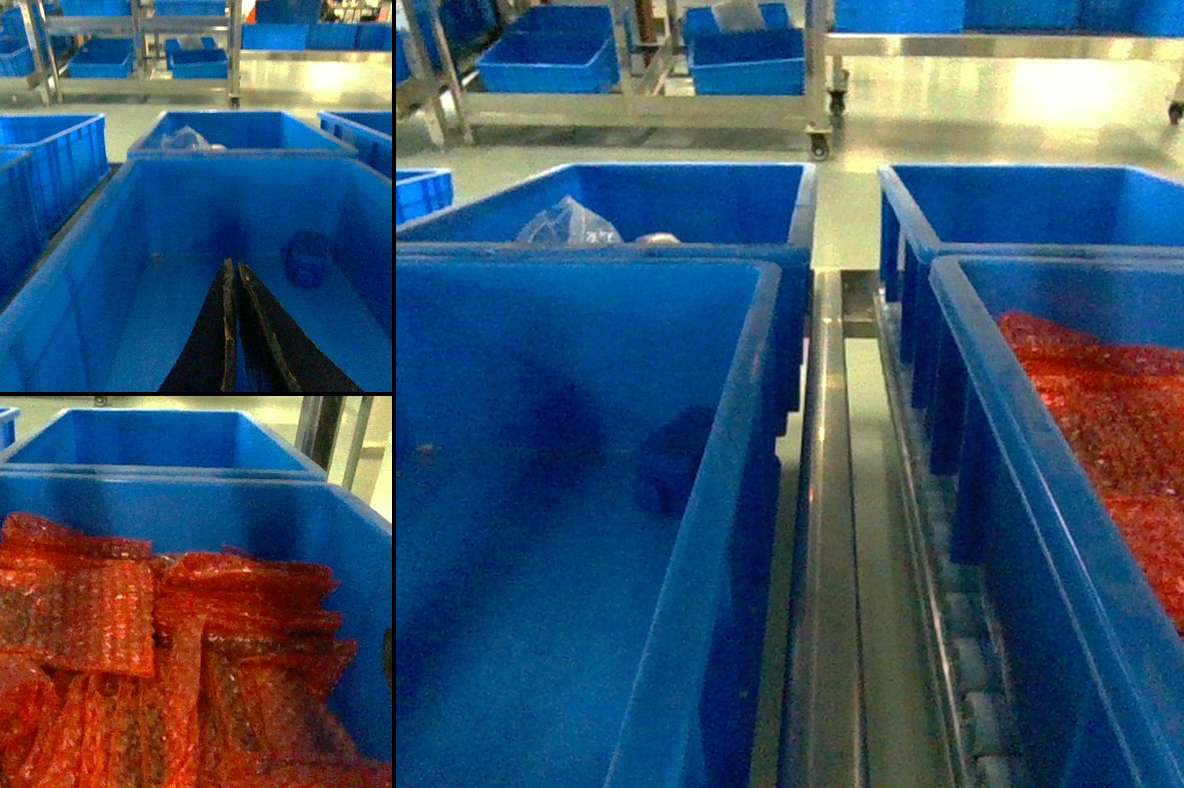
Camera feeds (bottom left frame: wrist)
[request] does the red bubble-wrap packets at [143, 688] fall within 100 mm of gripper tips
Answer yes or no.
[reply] No
